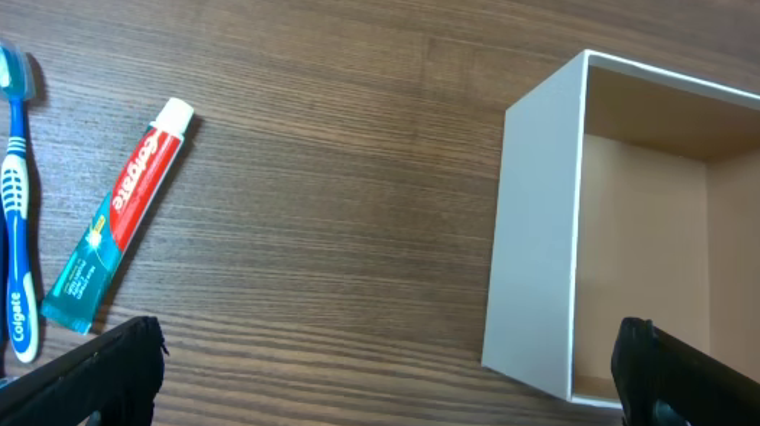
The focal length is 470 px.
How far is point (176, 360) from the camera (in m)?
0.276
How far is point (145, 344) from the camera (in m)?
0.089
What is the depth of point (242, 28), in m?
0.332
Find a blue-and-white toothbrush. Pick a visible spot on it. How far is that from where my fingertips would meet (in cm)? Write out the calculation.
Where the fingertips would meet: at (385, 340), depth ~ 9.5 cm
Blue-and-white toothbrush: at (6, 65), depth ~ 27.3 cm
Forward = object depth - fingertip depth = 27.3 - 9.5 = 17.8 cm
Right of the fingertips ~ -22.5 cm
Down from the fingertips ~ -9.8 cm
Straight-line distance = sqrt(forward**2 + right**2 + down**2) = sqrt(17.8**2 + (-22.5)**2 + (-9.8)**2) = 30.3 cm
